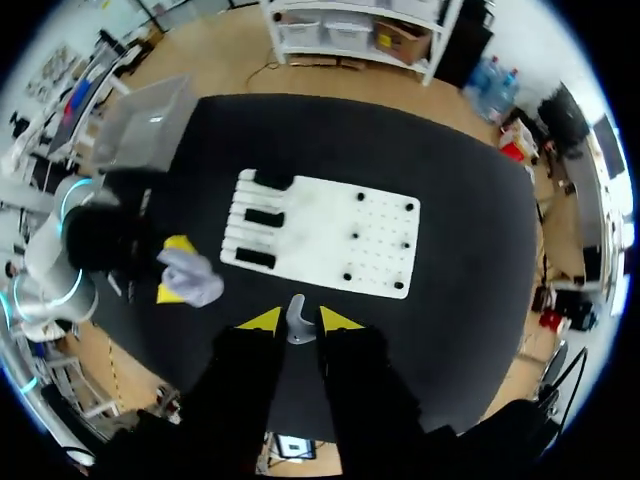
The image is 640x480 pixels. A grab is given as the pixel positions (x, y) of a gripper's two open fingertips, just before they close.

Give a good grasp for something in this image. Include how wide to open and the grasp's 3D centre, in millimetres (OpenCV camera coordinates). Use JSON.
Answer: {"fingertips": [[272, 197], [280, 171]], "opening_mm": 45, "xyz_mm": [-48, -76, 319]}

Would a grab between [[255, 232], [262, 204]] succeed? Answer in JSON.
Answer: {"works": true}

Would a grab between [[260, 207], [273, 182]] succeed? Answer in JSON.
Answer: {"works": false, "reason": "misses"}

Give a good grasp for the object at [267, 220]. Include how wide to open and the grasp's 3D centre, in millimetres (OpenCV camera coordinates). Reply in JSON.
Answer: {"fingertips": [[264, 233], [270, 206]], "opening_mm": 41, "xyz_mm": [-59, -20, 312]}

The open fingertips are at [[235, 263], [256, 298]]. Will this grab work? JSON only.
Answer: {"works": false, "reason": "misses"}

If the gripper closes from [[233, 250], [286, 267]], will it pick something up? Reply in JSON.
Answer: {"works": true}

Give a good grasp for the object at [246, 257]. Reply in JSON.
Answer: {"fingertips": [[257, 270], [262, 244]]}

